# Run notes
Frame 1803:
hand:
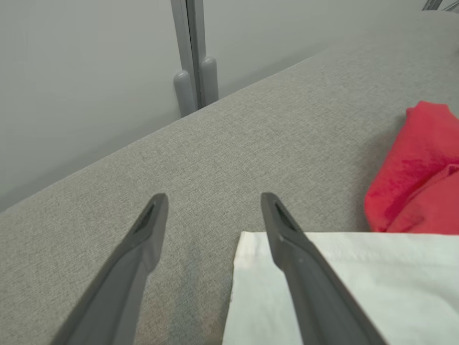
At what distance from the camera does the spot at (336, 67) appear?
33.4 cm.

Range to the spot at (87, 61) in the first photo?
36.9 cm.

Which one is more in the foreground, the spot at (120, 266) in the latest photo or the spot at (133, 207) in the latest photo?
The spot at (120, 266) in the latest photo.

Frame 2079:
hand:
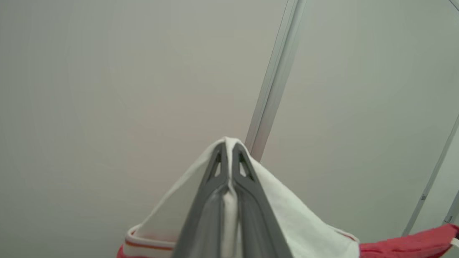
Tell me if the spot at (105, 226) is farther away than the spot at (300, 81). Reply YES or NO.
NO.

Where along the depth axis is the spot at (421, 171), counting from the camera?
87.7 cm.

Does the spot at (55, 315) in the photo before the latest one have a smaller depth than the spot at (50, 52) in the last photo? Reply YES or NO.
YES.

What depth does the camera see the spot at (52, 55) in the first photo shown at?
33.0 cm.

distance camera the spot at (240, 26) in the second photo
45.0 cm.

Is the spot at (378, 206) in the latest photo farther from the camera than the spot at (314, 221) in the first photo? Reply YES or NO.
YES.

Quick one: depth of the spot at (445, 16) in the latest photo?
67.0 cm.

